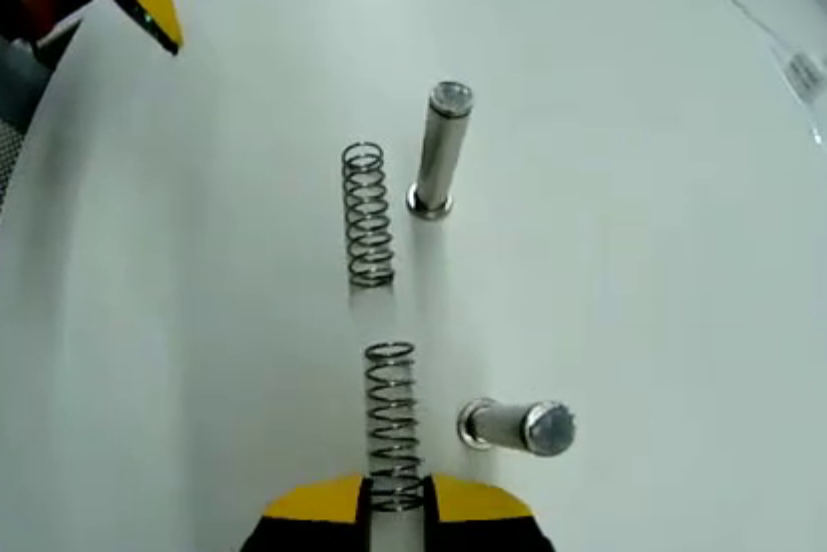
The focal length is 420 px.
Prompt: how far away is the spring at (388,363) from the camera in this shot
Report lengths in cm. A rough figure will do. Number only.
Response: 14

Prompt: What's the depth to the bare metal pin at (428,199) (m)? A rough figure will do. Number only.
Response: 0.14

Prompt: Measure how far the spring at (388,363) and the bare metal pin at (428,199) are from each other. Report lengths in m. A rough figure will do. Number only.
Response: 0.06

